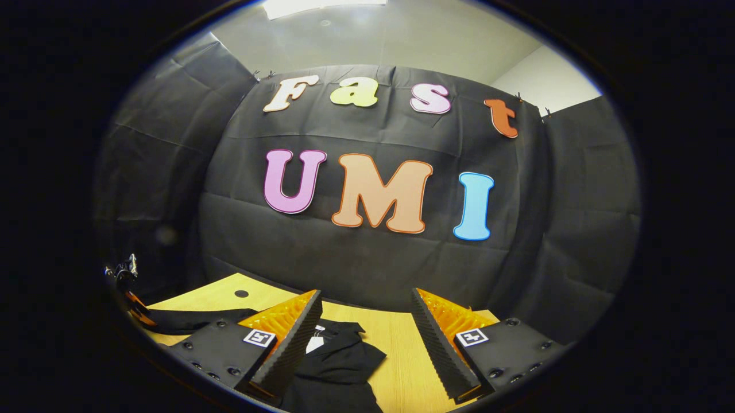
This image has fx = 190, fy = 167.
the spot at (362, 189) / the spot at (385, 233) distance (centimetres): 21
camera depth of the spot at (362, 189) (centimetres): 72
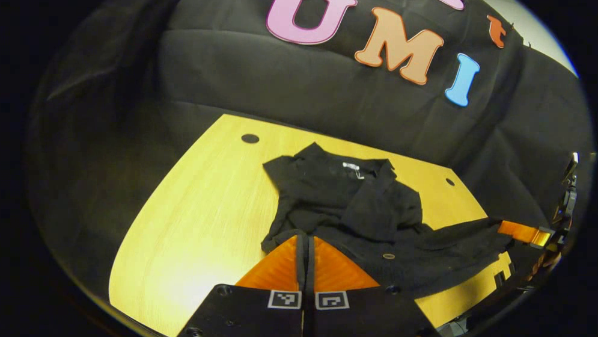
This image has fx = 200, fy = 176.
the spot at (178, 47) / the spot at (344, 145) distance (centimetres): 78
camera depth of the spot at (335, 68) (centimetres): 58
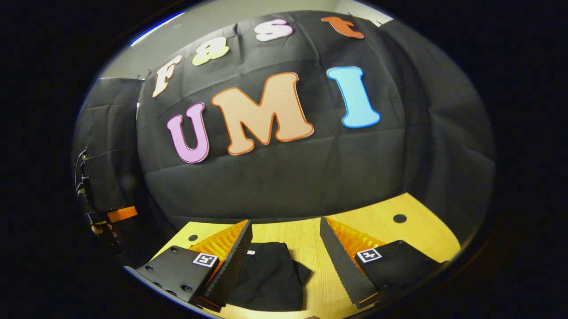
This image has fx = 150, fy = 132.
the spot at (250, 268) / the spot at (378, 83) distance (centimetres): 95
camera depth of the spot at (229, 157) (centimetres): 60
